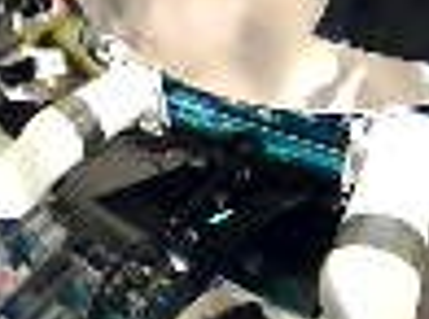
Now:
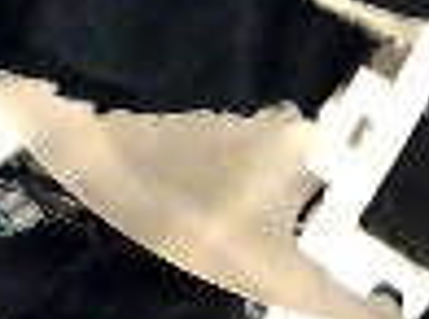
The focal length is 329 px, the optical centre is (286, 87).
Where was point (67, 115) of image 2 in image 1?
[275, 32]
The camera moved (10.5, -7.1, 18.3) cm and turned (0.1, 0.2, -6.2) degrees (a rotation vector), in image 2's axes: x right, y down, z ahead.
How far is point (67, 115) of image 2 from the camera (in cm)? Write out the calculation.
In image 1: (275, 32)
Lens distortion: too large to triangulate
Depth ≈ 14.9 cm
